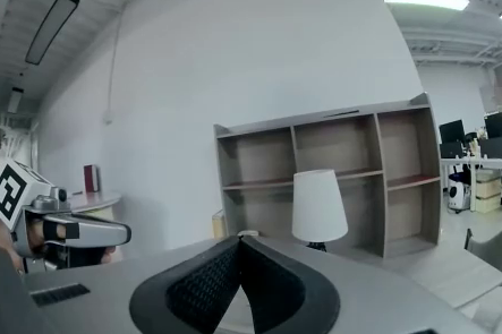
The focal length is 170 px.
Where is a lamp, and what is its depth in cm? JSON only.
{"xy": [320, 205], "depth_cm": 42.6}
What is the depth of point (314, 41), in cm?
74.2
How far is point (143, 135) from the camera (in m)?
1.034
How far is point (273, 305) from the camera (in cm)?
7.2
